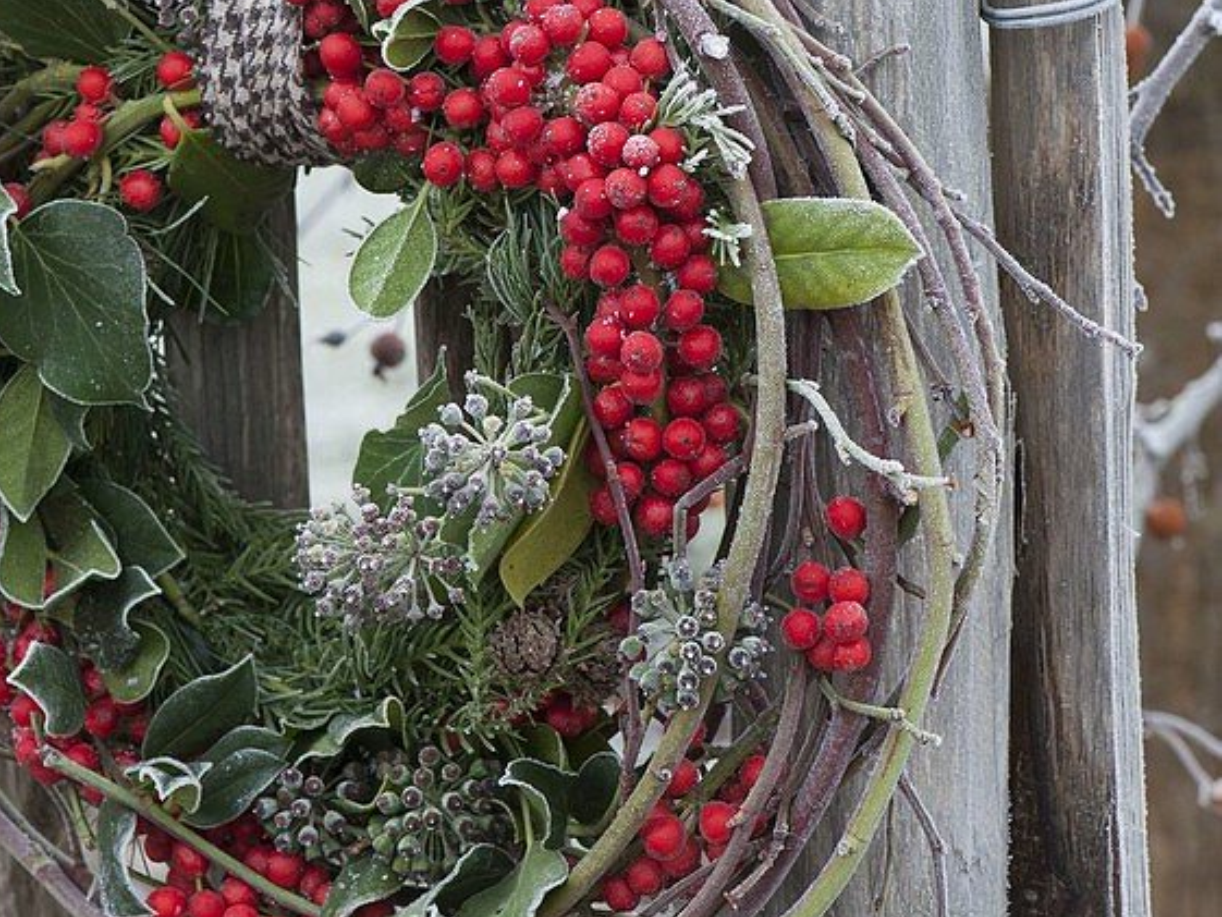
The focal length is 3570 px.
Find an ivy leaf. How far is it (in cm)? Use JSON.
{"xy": [831, 253], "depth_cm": 108.1}
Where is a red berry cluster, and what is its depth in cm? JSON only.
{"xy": [565, 153], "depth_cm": 108.7}
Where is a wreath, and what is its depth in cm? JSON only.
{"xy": [528, 144], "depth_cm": 109.4}
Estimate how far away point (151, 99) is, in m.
1.17
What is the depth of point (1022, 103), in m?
1.21
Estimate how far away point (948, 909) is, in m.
1.17
